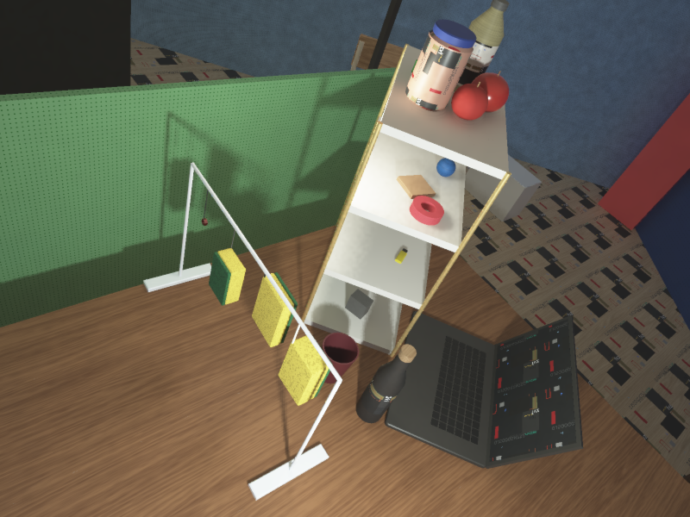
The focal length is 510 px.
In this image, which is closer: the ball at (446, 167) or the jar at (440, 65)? The jar is nearer the lens.
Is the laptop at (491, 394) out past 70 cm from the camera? yes
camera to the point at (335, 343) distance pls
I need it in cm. 111.2 cm from the camera.
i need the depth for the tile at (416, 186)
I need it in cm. 104.9 cm, roughly.
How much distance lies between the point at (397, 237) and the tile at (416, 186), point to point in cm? Estimated: 19.9 cm.
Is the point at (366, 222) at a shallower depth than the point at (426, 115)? no
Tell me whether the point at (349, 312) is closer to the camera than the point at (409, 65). no
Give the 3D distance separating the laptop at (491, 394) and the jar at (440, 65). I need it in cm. Looks like 76.5 cm.
